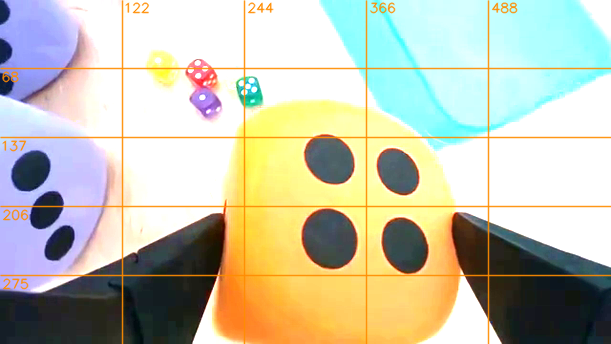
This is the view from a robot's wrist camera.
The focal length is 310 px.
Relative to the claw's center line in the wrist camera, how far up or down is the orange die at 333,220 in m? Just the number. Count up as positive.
0.013
